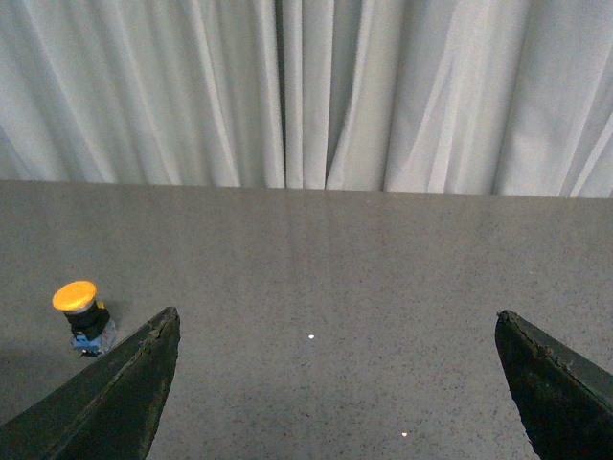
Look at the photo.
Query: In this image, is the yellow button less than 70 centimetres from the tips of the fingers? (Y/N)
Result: Y.
